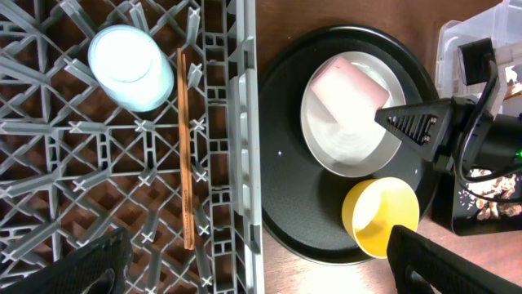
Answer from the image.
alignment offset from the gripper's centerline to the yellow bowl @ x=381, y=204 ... 20 cm right / 20 cm down
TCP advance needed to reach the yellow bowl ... 28 cm
